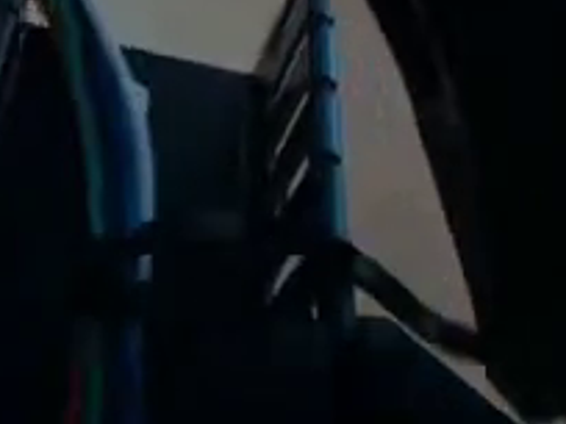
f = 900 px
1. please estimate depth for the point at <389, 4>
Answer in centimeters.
roughly 8.5 cm
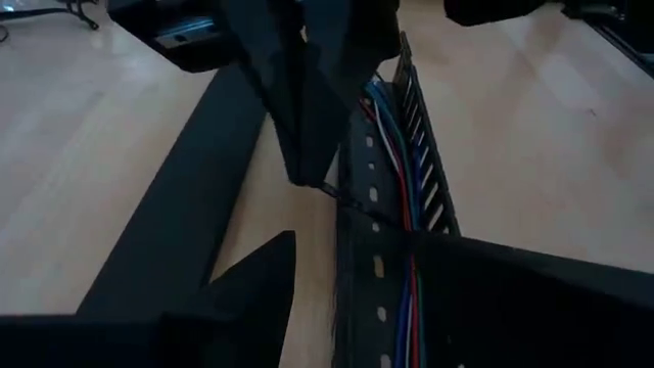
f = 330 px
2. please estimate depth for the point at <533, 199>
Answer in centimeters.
roughly 21.6 cm
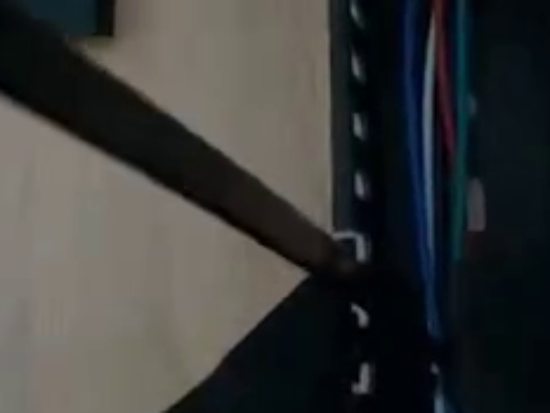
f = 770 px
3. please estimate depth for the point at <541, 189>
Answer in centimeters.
roughly 16.2 cm
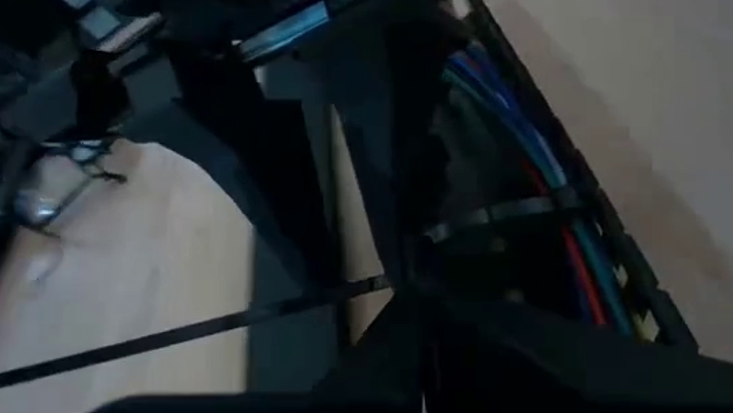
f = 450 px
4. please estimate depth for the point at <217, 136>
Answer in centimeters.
roughly 15.4 cm
